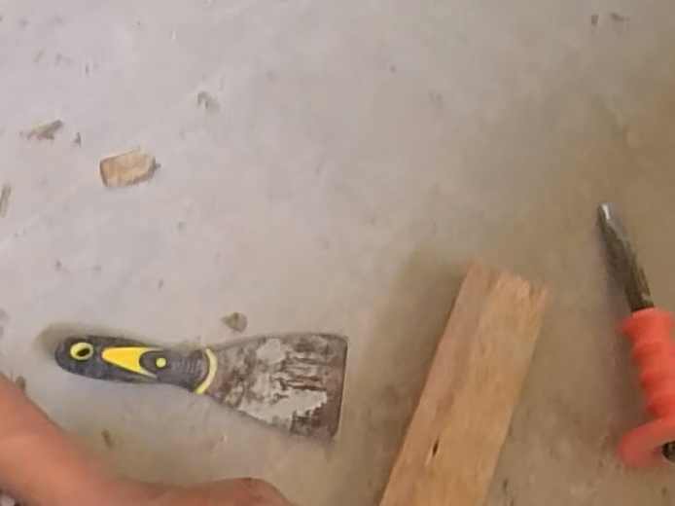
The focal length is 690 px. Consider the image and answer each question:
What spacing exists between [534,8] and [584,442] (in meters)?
0.378

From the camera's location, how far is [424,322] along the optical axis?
512mm

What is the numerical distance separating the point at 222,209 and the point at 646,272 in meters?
0.329

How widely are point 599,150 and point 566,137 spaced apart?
28 millimetres

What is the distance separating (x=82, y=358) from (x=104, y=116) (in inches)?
8.47

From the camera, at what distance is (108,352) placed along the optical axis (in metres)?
0.470

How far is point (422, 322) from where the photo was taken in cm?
51.2

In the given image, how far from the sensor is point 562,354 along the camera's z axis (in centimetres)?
50.2

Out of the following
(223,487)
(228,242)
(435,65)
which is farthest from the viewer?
(435,65)

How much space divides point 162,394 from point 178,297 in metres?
0.074

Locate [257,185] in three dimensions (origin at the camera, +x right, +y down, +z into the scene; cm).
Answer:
(-6.5, -5.4, 55.6)

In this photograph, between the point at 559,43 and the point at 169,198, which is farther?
the point at 559,43

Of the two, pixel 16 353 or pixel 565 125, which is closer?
pixel 16 353

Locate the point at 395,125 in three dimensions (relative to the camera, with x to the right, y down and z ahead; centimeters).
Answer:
(4.8, -10.6, 57.4)

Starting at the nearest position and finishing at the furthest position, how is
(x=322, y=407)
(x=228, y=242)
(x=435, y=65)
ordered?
1. (x=322, y=407)
2. (x=228, y=242)
3. (x=435, y=65)

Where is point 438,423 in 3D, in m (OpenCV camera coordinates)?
(0.065, 0.110, 0.444)

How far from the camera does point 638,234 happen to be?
53.6 cm

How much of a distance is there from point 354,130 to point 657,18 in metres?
0.300

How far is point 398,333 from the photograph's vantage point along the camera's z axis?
20.16 inches

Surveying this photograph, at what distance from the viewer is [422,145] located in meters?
0.565

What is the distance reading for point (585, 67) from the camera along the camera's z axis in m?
0.595

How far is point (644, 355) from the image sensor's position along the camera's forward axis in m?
0.455
